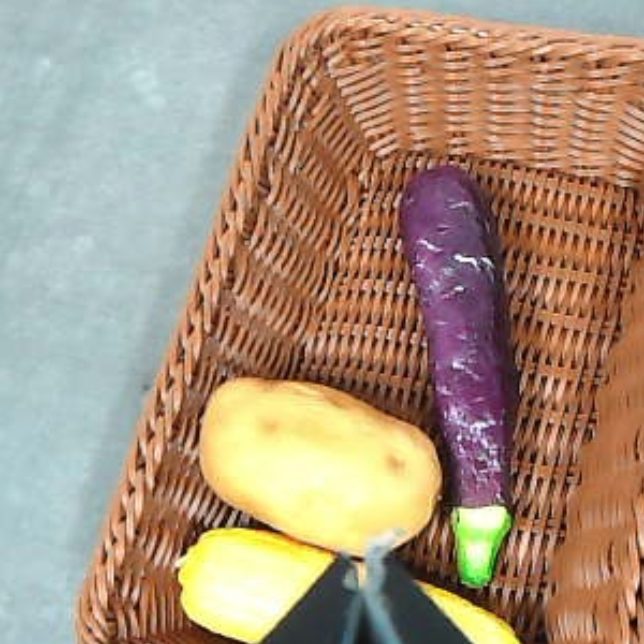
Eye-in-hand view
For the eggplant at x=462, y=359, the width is three centimetres.
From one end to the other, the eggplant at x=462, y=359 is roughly sixteen centimetres.
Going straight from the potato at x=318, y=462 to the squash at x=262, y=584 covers five centimetres.
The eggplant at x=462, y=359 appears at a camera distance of thirty-seven centimetres.
